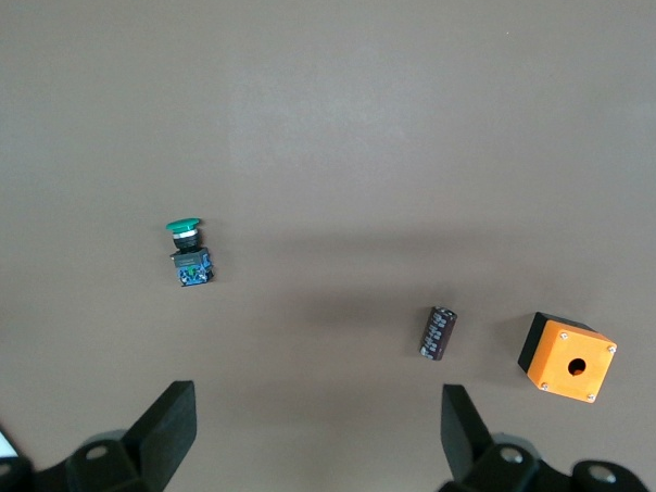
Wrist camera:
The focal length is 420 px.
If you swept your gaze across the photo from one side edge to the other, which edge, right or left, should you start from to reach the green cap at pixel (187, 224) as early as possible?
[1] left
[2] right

[1] left

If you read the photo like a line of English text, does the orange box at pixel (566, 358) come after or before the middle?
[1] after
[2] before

[1] after

